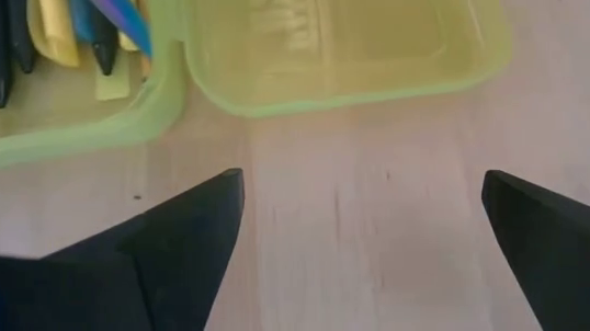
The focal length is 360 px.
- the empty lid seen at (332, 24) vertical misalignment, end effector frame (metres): 0.04 up
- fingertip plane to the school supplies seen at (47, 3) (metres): 0.07
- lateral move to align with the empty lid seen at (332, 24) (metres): 0.01 to the left
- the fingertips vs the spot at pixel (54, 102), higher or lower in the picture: lower
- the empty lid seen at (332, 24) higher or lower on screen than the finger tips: higher
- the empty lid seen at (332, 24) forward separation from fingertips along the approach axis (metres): 0.09
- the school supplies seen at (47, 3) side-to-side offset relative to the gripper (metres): 0.14 to the left
